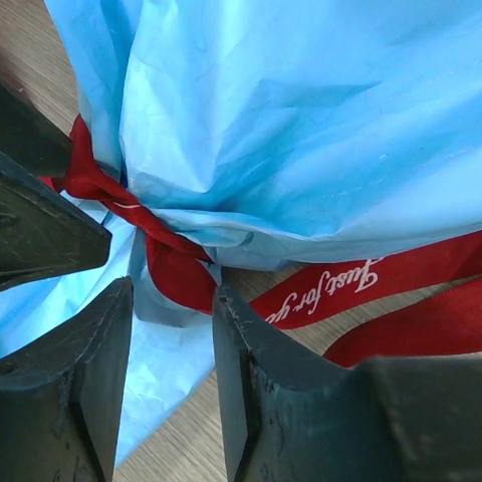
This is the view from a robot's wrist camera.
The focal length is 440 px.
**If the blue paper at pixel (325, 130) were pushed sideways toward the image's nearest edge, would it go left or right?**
right

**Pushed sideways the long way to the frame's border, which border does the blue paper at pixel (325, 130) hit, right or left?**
left

